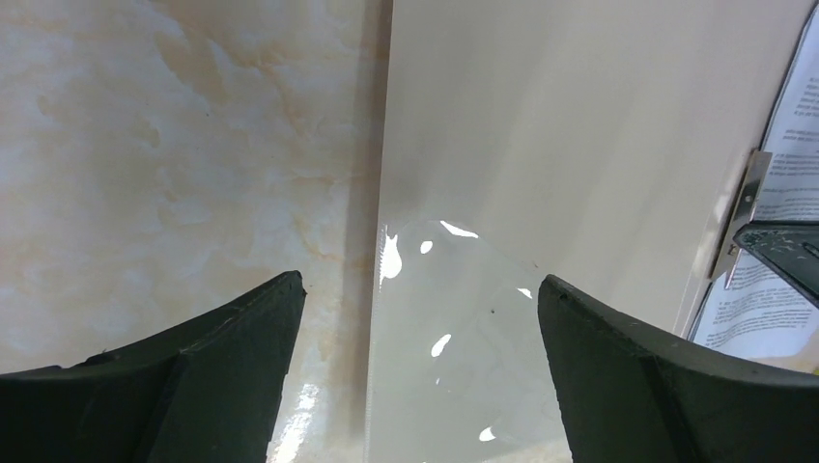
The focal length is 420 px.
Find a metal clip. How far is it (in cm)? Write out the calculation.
Position in the image: (743, 209)
Edges: (722, 273), (762, 151)
Size in the image = sqrt((762 - 722)^2 + (273 - 151)^2) = 128 px
Actual size: about 10.0 cm
Distance from the camera = focal length * actual size / size in the image = 420 * 10.0 / 128 = 32.8 cm
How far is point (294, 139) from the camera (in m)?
0.176
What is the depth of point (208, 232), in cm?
17.6
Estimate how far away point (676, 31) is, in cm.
23.1
